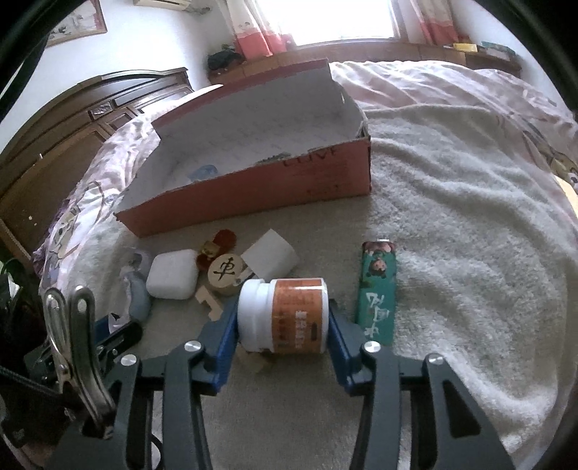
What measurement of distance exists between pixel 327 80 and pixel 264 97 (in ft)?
0.285

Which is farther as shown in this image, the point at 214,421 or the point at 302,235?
the point at 302,235

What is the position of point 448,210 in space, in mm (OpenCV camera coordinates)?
(136, -29, 139)

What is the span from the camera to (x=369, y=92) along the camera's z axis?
0.954 ft

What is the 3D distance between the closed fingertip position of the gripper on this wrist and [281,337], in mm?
33

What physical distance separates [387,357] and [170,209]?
0.692 feet

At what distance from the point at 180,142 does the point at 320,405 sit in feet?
1.234

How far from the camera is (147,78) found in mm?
1048

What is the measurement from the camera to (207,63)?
1728mm

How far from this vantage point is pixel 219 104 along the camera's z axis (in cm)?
25.3

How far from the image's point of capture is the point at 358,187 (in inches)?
6.55

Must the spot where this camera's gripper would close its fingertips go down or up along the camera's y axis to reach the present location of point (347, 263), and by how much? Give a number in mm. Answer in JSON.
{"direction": "up", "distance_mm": 26}

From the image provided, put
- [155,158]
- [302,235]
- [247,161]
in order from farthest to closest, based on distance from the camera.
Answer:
[155,158] > [247,161] > [302,235]

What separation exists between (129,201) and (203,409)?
0.250m

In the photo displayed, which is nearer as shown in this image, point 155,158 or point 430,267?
point 430,267

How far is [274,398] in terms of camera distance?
10.8cm

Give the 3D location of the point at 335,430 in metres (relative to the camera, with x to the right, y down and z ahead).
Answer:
(0.030, 0.100, 0.088)

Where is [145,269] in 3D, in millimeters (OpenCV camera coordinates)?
(-129, 21, 183)

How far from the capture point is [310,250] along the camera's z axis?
0.159 meters

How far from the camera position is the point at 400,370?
6.3 cm

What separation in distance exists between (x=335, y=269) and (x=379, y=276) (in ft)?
0.104

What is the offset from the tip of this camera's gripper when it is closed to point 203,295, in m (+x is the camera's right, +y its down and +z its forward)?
(-0.057, -0.001, 0.023)

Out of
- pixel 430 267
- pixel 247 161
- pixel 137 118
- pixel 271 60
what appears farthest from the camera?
pixel 271 60

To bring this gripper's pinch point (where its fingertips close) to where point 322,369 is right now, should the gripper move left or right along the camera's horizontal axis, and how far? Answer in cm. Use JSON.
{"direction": "right", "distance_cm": 2.3}

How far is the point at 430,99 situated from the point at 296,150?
25.2 cm

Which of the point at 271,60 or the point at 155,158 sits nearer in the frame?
the point at 155,158

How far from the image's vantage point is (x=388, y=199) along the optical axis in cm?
16.3
